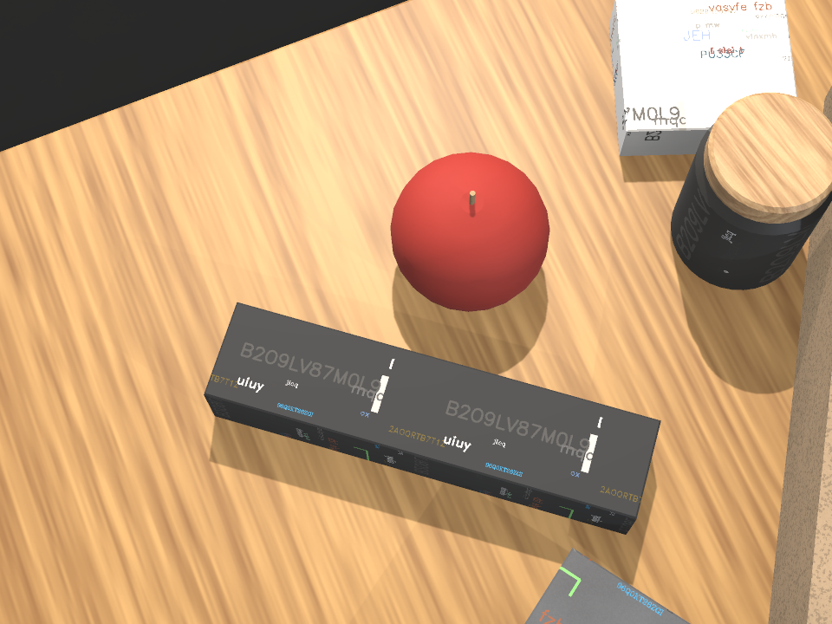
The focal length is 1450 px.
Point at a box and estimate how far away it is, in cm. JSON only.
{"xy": [692, 67], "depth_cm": 71.8}
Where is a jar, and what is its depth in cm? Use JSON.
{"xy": [754, 191], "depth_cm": 62.3}
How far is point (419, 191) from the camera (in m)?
0.66
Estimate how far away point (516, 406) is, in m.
0.65
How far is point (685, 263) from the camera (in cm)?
70.6
